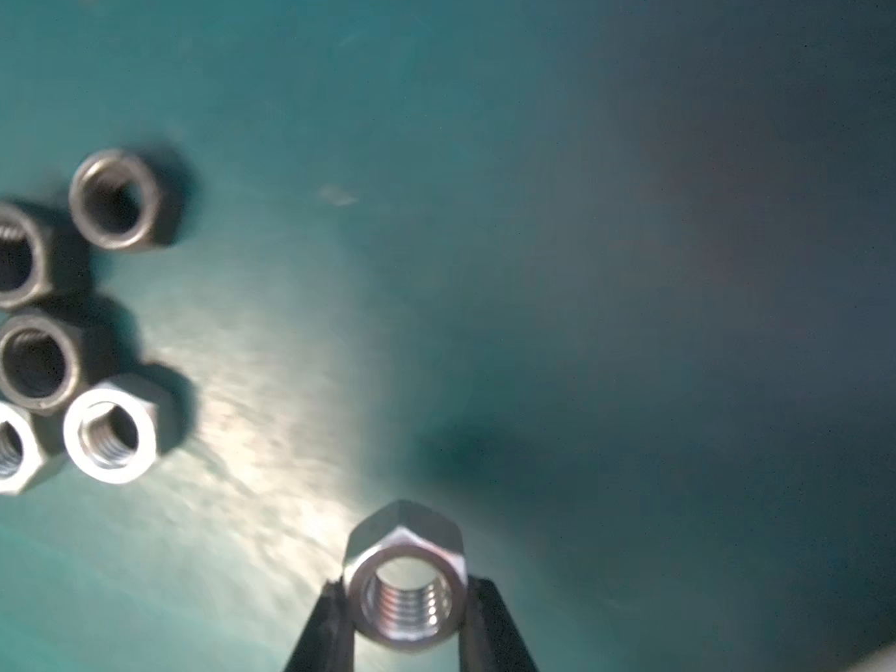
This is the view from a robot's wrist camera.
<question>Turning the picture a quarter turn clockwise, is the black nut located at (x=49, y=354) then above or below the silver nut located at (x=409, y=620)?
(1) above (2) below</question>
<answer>1</answer>
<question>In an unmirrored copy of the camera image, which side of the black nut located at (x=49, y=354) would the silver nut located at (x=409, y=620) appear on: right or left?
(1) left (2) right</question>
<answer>2</answer>
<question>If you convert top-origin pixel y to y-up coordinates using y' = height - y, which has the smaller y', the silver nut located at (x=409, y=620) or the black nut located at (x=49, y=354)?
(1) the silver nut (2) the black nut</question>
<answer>1</answer>
